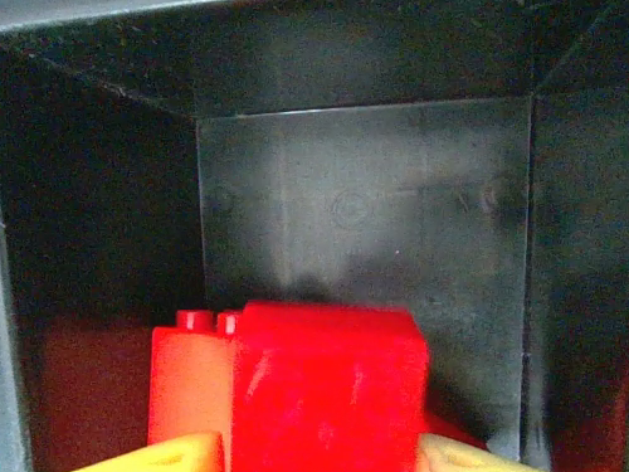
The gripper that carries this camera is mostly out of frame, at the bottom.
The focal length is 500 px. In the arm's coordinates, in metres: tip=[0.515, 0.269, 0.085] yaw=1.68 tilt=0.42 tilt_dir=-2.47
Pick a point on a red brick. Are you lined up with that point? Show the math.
Red brick: at (326, 368)
Going straight down, the gripper lands at: (317, 456)
Offset right in the image ~ 0.004 m
Offset up in the image ~ 0.022 m
Image right, in the arm's axes = (cos(yaw), sin(yaw)) = (cos(1.68), sin(1.68)) = (-0.109, 0.994)
Image up, in the arm's axes = (-sin(yaw), cos(yaw)) = (-0.994, -0.109)
Move = offset right * image right + offset up * image up = 0.004 * (-0.109, 0.994) + 0.022 * (-0.994, -0.109) = (-0.022, 0.002) m
New position = tip + move = (0.515, 0.269) + (-0.022, 0.002) = (0.493, 0.271) m
Length of the move = sqrt((-0.022)**2 + 0.002**2) = 0.022 m
Lined up (within 0.02 m)? 0.022 >= 0.02, so no
